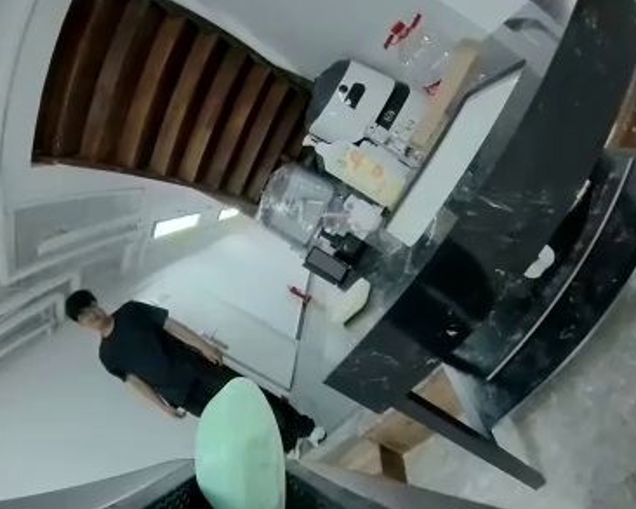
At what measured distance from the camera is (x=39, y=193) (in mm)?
1136

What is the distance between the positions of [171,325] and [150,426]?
0.80 m

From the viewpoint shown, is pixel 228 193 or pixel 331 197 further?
pixel 228 193

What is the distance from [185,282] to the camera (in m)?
2.95

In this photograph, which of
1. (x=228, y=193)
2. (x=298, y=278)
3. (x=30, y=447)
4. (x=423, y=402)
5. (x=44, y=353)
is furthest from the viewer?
(x=298, y=278)

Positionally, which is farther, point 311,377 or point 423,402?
point 311,377

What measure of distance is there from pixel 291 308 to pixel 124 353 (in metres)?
2.84

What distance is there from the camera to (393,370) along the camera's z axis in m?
0.44

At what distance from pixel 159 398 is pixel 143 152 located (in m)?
1.80

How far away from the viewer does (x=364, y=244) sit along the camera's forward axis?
0.81 m

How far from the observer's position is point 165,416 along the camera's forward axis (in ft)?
4.74

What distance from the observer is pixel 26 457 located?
1.971 feet

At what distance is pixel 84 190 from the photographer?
5.081 ft

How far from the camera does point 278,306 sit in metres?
3.77

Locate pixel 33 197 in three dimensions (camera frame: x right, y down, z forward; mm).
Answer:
(-1701, -511, 1099)

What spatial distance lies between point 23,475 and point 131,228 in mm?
2389

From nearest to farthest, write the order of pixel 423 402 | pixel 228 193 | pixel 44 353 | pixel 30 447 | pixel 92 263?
pixel 423 402
pixel 30 447
pixel 44 353
pixel 92 263
pixel 228 193

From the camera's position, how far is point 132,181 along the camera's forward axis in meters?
2.14

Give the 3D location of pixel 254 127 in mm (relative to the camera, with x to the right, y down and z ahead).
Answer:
(-538, -1215, 2449)

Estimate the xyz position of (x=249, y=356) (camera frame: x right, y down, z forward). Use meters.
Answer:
(-0.688, 1.049, 2.514)

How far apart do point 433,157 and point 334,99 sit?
1134 mm

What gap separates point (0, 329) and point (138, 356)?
1.04 meters

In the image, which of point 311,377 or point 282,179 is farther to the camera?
point 311,377
